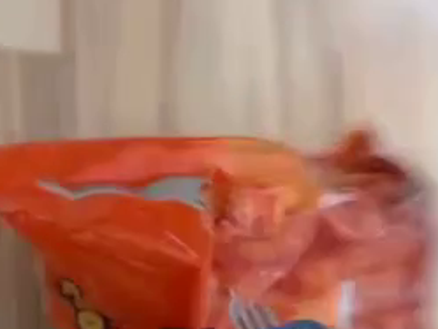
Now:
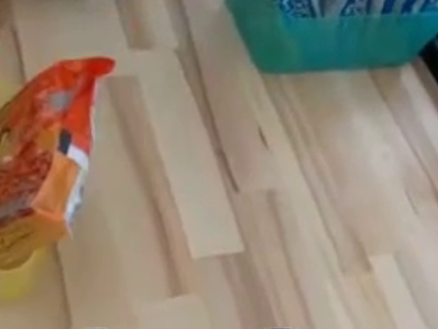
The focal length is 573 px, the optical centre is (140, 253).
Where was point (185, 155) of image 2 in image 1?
out of view
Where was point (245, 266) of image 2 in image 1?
[49, 98]
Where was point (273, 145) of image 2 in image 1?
out of view
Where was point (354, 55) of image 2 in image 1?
out of view
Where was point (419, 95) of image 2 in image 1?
out of view
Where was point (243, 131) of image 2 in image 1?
out of view
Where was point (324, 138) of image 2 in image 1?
out of view
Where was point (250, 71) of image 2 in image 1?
out of view
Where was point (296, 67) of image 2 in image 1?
out of view
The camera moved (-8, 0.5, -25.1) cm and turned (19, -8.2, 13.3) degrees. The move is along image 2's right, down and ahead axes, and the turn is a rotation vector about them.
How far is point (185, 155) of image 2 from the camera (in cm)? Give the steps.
In image 1: out of view, so can't triangulate
Depth ≈ 44.9 cm
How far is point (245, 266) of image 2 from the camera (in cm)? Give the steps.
In image 1: (49, 98)
Lens distortion: small
With the camera's turn undone = (49, 98) rotated by (-19, 8.2, -13.3) degrees = (123, 306)
Disparity in x = 123 − 245 = -122 px
Pixels from centre = 123 − 140 = -17 px
Depth = (focal length × move right − pixels from centre × move ahead) / disparity = (573 × (-8) − (-17) × (-25.1)) / (-122) = (-4584 − 426.7) / (-122) = -5010.7 / (-122) = 41.1 cm
